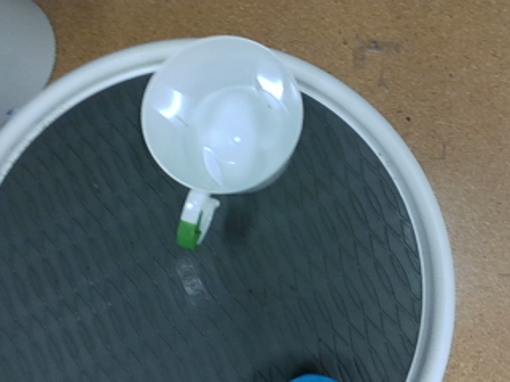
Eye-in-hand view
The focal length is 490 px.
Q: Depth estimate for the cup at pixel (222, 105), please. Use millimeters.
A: Approximately 272 millimeters.
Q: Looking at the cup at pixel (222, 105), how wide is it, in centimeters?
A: roughly 7.4 centimeters
